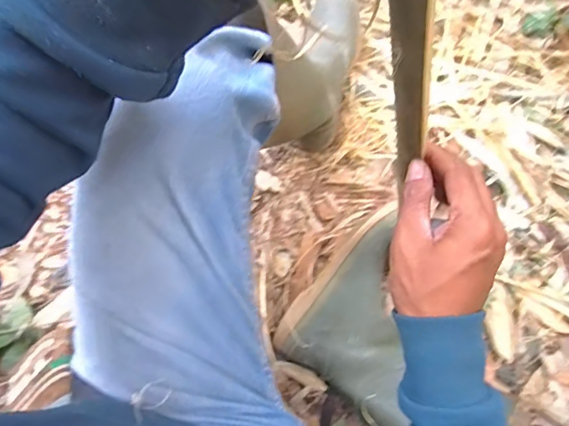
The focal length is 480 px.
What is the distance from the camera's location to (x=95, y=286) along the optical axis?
0.391 meters

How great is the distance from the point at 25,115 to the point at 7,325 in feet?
1.774

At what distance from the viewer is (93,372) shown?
0.441 meters

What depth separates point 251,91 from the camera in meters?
0.392

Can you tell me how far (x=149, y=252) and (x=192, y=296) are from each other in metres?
0.052

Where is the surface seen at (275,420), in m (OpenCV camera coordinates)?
(-0.006, 0.215, 0.506)

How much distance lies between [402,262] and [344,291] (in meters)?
0.325

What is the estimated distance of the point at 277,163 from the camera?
2.480 feet

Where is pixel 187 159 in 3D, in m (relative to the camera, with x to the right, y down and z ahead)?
(-0.063, -0.037, 0.349)

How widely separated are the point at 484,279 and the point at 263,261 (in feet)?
1.401

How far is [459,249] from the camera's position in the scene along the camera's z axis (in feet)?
0.907

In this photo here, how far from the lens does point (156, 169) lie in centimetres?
34.7

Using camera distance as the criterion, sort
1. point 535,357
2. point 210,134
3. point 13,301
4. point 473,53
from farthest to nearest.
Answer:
point 473,53, point 13,301, point 535,357, point 210,134

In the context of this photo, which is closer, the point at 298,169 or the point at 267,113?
the point at 267,113

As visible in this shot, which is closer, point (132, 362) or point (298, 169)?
point (132, 362)

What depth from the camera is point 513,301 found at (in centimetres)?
62.4

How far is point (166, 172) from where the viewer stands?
348mm

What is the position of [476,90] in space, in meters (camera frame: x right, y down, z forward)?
(0.305, -0.196, 0.726)

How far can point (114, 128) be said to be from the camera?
343mm

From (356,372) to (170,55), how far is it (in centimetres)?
46.0

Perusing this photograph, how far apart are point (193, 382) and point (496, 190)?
50.6 cm

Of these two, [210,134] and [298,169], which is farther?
[298,169]

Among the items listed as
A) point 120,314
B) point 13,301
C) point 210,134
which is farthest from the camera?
point 13,301
